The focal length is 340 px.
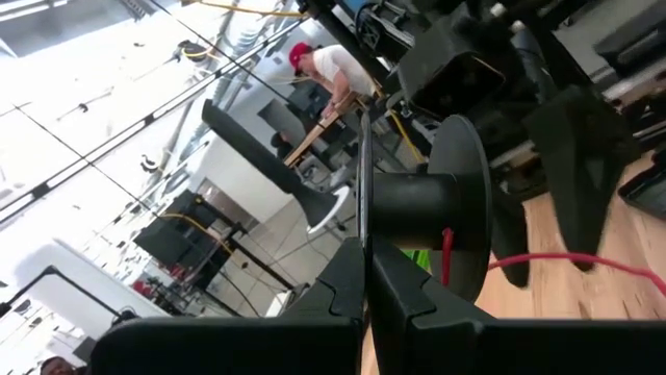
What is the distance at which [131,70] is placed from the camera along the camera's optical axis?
359.5 cm

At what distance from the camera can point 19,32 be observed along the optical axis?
100.14 inches

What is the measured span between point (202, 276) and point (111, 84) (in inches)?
94.33

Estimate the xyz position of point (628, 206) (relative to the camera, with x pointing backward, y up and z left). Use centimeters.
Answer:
(-44.7, -2.1, -39.2)

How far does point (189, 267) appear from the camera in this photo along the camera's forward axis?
8.421 feet

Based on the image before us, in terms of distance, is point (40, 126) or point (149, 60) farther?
point (149, 60)

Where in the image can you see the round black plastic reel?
(458, 223)

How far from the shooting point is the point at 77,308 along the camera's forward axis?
2.847 m

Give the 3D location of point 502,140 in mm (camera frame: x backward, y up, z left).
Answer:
(-204, 31, -101)

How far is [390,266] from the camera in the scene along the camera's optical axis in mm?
80

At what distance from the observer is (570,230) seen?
144 millimetres

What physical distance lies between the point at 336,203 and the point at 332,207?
38 millimetres

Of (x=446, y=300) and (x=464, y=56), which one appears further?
(x=464, y=56)

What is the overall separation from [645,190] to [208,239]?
2.652m

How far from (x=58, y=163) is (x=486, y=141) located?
420.6cm

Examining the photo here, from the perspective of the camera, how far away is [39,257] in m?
3.258

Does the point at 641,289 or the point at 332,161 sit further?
the point at 332,161

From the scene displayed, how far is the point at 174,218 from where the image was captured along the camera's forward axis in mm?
2551
